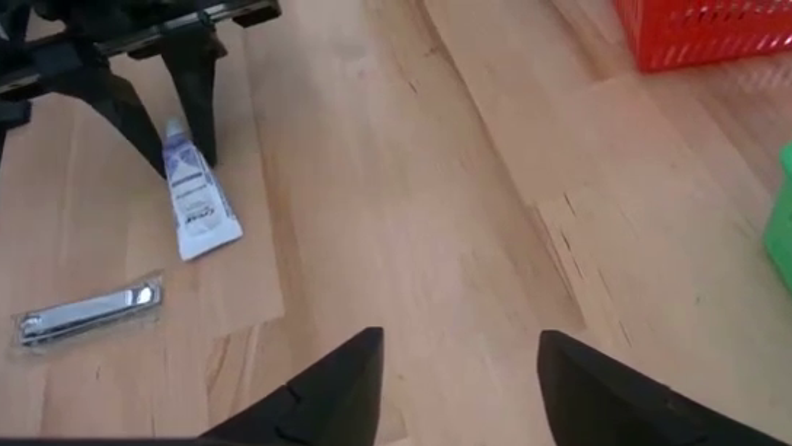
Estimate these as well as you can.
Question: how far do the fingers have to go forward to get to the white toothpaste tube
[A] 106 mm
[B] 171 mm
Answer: B

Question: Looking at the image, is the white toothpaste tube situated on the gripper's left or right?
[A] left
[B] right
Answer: A

